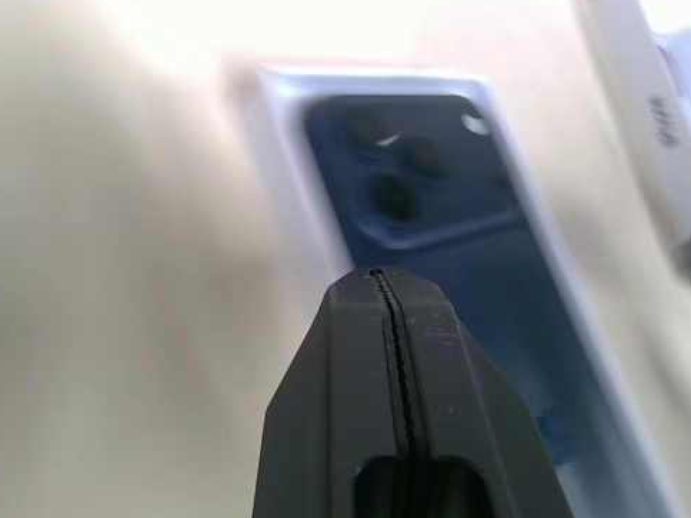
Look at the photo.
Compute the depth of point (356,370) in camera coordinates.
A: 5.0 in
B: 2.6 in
B
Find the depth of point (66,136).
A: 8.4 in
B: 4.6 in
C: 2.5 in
B
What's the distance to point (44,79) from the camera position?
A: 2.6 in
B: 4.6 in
B
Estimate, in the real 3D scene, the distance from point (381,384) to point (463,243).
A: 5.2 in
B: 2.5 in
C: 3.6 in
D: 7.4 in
C
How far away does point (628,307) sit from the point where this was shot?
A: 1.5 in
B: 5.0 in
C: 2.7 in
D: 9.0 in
D
